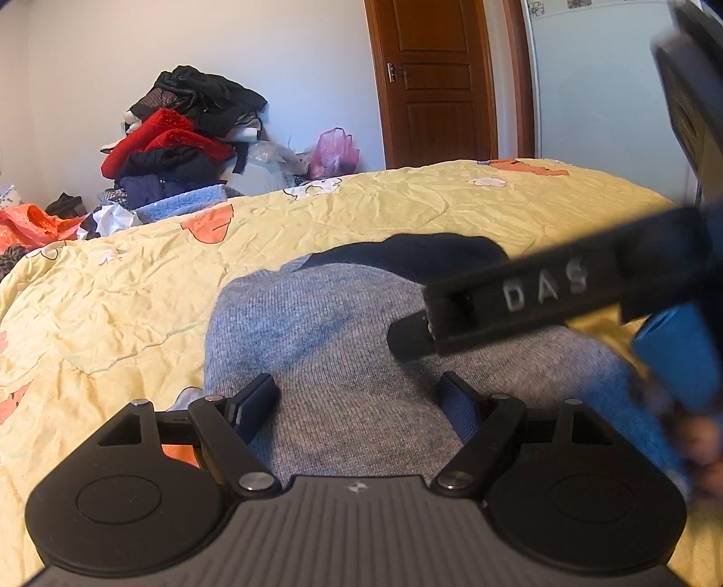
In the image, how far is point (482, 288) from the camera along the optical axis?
96 mm

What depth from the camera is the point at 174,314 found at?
0.28 m

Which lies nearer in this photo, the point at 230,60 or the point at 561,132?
the point at 561,132

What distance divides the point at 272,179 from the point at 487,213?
1489 mm

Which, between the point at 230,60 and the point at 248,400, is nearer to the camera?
the point at 248,400

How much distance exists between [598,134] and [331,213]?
1.04 meters

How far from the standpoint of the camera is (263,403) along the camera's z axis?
11.9 cm

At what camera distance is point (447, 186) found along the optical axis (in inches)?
18.71

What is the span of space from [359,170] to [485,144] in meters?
1.00

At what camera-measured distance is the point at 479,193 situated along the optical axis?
44.0cm

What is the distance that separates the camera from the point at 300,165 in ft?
5.93

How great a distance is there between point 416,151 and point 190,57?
5.648 feet

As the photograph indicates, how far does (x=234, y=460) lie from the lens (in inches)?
2.61

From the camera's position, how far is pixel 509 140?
7.177 feet

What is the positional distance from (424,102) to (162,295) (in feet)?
7.54

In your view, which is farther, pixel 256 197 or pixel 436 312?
pixel 256 197

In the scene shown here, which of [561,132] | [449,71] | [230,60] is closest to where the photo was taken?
[561,132]

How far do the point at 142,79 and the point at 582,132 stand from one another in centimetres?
251.6

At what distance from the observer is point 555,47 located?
816 millimetres

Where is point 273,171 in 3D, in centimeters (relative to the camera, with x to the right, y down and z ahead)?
(-43.5, -67.5, 164.6)

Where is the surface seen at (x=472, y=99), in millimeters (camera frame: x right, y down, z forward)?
(853, -1474, 2048)

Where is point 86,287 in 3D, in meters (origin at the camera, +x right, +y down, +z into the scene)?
(-0.358, -0.017, 0.342)

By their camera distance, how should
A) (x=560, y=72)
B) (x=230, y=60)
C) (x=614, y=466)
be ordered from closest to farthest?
(x=614, y=466), (x=560, y=72), (x=230, y=60)
